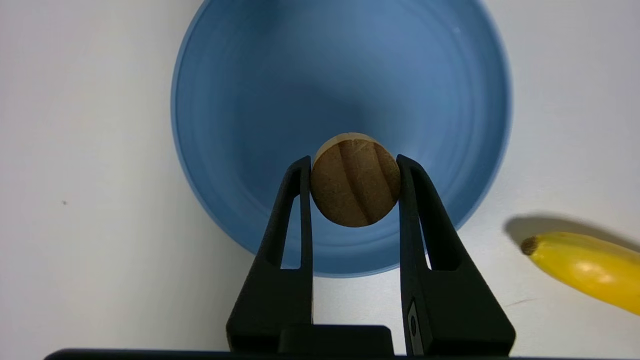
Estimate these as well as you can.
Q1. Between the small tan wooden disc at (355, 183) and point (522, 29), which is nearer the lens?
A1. small tan wooden disc at (355, 183)

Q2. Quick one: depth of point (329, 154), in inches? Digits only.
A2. 4.6

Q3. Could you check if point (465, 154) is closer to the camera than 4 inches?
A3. no

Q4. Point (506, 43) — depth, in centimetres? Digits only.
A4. 20.7

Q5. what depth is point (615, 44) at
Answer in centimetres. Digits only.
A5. 20.2

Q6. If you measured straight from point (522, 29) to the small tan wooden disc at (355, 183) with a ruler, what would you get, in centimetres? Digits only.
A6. 17.4

